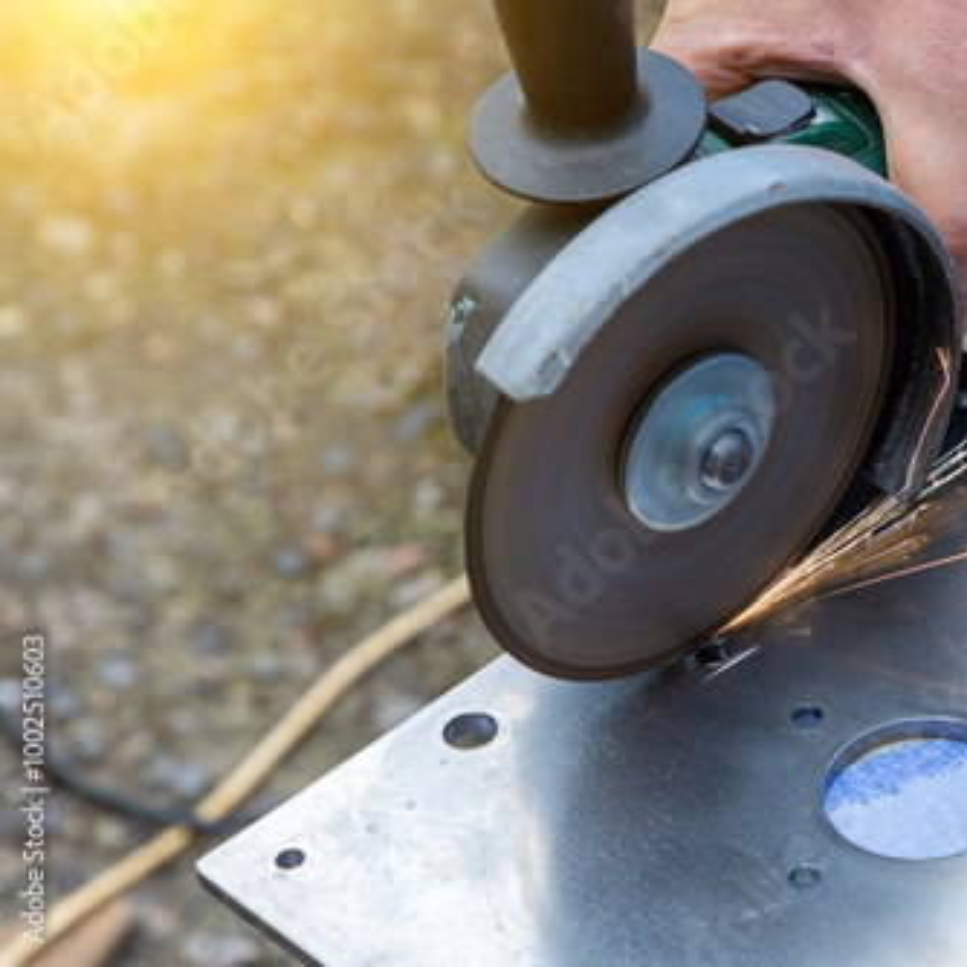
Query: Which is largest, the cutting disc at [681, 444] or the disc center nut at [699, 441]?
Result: the cutting disc
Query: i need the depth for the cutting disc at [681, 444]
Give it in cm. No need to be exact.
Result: approx. 60 cm
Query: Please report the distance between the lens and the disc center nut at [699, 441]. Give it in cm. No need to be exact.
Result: approx. 60 cm
